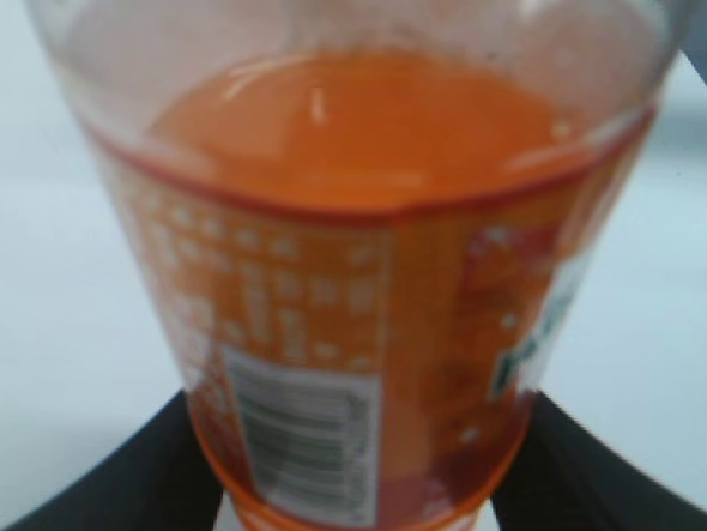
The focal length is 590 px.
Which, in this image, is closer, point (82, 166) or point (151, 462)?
point (151, 462)

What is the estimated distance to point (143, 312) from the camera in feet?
0.747

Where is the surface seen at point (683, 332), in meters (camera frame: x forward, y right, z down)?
(0.221, 0.121, 0.024)

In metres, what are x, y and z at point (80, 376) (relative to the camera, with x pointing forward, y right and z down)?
(0.208, -0.095, 0.039)

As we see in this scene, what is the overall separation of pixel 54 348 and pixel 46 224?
7.1cm

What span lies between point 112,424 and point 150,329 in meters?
0.039

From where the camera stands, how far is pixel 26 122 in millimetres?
314

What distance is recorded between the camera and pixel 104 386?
0.675 feet

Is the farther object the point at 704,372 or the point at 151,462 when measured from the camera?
the point at 704,372

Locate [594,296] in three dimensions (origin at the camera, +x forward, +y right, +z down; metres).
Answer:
(0.232, 0.093, 0.012)

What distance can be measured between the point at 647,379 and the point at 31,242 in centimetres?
24.8

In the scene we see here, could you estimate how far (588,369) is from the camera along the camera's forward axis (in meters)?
0.210

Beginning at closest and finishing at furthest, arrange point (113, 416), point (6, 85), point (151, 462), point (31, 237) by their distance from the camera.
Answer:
point (151, 462)
point (113, 416)
point (31, 237)
point (6, 85)

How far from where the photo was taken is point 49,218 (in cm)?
26.3

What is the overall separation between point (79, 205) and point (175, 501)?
216mm

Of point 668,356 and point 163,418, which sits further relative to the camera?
point 668,356

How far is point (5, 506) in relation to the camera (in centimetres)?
17.4

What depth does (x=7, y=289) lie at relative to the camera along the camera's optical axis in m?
0.235

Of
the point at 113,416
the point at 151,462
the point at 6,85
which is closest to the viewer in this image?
the point at 151,462

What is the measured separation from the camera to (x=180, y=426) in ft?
0.311

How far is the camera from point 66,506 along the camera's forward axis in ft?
0.246

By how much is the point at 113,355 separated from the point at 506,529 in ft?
0.510

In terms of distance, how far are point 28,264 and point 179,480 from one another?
192 mm
